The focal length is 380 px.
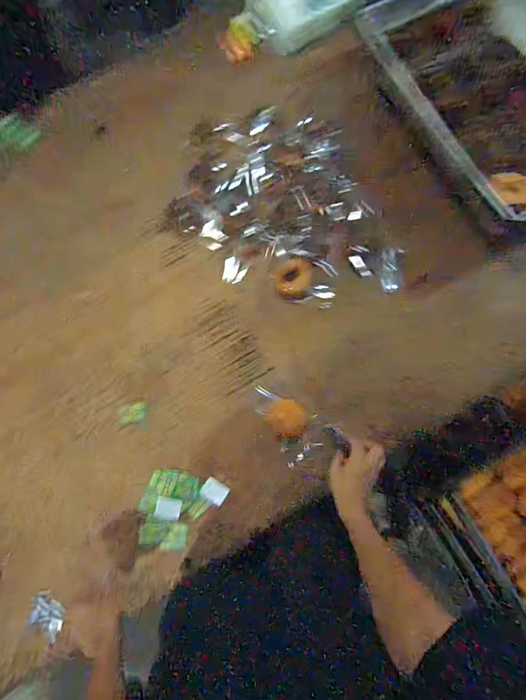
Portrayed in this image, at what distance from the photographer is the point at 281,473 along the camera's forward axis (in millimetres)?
771

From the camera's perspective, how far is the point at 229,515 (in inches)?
29.50

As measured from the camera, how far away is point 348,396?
2.500 ft

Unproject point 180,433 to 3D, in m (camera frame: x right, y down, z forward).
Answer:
(-0.177, 0.179, 0.788)

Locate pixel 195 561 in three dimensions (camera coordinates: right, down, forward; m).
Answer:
(-0.131, 0.415, 0.710)

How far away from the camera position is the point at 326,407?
2.522 ft

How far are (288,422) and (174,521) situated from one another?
308 millimetres

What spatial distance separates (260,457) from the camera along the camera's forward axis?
783 mm

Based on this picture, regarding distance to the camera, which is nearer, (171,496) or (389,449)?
(389,449)

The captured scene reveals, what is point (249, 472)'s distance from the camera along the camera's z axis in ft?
2.551

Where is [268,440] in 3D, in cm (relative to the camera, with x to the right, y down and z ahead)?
(1.2, 19.4, 79.0)

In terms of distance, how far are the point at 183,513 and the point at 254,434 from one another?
21.4 cm

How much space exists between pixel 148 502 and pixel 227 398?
26.8 centimetres

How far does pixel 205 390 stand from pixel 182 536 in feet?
0.979

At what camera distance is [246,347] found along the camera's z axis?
829 millimetres

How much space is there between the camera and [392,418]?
2.349 ft

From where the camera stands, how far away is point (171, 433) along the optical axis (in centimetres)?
78.3

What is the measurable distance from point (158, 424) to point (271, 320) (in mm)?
329

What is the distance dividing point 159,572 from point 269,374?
45.0 centimetres

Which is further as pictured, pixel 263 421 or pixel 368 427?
pixel 263 421

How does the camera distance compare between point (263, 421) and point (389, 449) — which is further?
point (263, 421)
